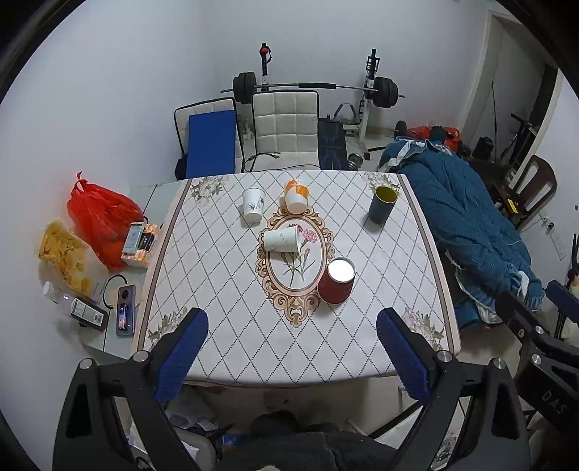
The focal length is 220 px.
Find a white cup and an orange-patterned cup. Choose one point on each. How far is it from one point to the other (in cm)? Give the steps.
White cup: at (252, 204), depth ≈ 64.9 cm
Orange-patterned cup: at (296, 196), depth ≈ 65.0 cm
Difference across the image ≈ 13.1 cm
Depth difference = 65.0 − 64.9 = 0.1 cm
Total distance = √(difference across the image² + depth difference²) = √(13.1² + 0.1²) = 13.1 cm
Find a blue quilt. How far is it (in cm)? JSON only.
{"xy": [467, 225], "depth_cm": 107.1}
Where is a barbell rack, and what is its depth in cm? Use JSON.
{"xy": [311, 85], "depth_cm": 163.6}
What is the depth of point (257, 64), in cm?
163.6
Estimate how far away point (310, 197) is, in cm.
73.8
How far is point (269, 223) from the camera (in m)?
0.682
